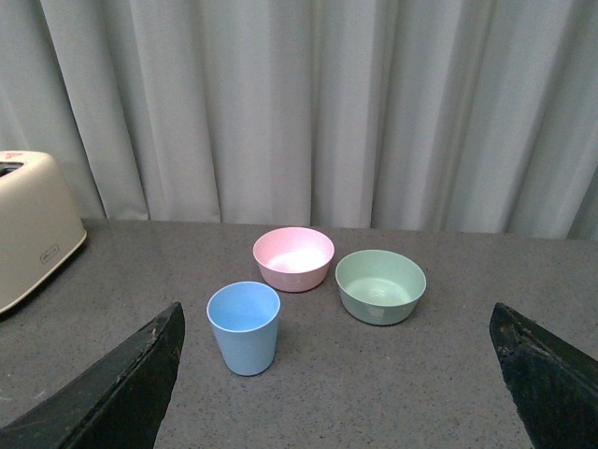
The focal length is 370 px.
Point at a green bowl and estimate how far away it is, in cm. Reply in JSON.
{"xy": [380, 282], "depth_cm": 54.5}
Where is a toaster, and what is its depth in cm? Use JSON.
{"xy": [42, 231], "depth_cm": 54.3}
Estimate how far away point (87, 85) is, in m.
0.568
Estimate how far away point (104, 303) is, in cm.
52.4
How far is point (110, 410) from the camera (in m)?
0.067
